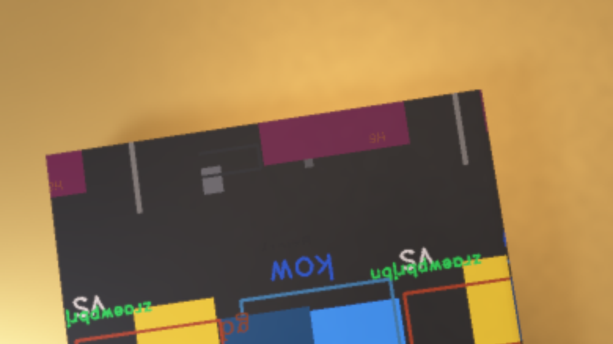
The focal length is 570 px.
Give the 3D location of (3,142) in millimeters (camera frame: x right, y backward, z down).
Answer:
(-116, -232, -11)

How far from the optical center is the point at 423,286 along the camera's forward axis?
0.628 ft

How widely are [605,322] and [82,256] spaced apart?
7.44 inches

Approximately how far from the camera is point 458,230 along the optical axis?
0.19m

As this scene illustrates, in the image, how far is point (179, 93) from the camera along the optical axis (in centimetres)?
22.6

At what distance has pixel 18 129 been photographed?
23.2 cm

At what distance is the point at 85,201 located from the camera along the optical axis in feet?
0.68

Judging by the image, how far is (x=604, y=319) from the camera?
20.2 centimetres

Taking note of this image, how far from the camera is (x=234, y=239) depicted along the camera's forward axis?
0.20m

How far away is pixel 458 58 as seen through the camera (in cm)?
21.6

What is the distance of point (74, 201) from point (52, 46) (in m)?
0.07

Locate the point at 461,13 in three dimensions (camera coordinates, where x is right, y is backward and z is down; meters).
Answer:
(0.059, -0.217, -0.060)
